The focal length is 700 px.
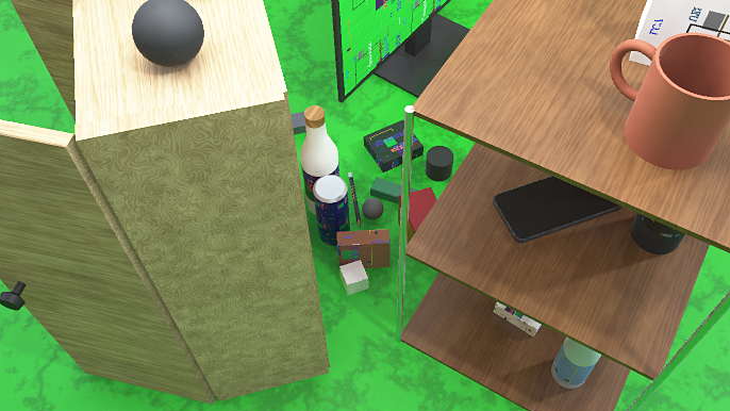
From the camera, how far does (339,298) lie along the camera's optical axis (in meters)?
1.118

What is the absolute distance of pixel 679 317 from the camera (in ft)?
2.635

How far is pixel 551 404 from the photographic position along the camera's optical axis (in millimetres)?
1009

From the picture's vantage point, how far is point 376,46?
1232 millimetres

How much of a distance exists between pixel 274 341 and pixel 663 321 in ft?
1.557

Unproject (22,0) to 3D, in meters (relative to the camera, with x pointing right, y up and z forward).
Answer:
(-0.490, 0.293, 1.007)

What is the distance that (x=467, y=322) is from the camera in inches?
42.66

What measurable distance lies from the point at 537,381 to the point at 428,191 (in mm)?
336

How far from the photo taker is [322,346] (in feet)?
3.174

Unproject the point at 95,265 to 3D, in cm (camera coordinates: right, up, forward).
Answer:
(-27.3, -6.1, 71.5)

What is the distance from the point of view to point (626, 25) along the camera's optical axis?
70.9 centimetres

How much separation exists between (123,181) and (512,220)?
478mm

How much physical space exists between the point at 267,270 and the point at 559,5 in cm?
41.9

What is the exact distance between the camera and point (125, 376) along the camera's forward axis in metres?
1.016

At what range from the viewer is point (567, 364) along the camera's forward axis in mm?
969

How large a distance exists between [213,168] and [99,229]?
12.7 centimetres

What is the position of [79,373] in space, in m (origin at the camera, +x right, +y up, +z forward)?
(-0.425, -0.249, 1.056)
